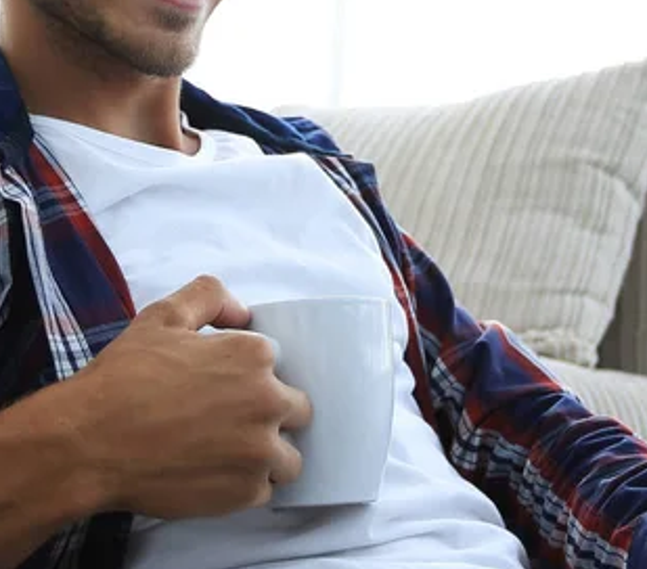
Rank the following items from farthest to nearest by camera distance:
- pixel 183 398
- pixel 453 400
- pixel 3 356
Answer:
pixel 453 400, pixel 3 356, pixel 183 398

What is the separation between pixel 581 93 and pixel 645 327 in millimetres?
282

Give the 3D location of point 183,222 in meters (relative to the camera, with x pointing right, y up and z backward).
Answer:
(-0.09, 0.04, -1.01)

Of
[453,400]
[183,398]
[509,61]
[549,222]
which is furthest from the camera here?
[509,61]

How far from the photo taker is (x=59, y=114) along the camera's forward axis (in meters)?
1.15

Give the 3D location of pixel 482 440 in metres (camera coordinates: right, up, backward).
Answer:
(0.11, -0.11, -1.09)

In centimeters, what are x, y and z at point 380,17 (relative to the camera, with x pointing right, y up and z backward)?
(13, 60, -358)

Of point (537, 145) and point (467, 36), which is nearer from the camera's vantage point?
point (537, 145)

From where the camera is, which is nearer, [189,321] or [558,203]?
[189,321]

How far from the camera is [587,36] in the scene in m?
3.08

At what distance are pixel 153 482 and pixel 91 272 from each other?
0.70ft

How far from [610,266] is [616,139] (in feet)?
0.49

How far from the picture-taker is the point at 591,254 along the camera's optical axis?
5.79ft

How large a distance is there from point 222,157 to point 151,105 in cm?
7

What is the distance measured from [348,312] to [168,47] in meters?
0.46

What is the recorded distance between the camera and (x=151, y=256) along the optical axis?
0.98 m

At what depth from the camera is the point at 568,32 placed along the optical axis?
123 inches

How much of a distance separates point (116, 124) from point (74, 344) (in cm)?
30

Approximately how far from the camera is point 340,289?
3.41ft

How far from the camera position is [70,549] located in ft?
2.82

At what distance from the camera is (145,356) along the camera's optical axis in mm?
759

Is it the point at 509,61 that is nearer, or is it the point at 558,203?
the point at 558,203

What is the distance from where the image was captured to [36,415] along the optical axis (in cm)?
76
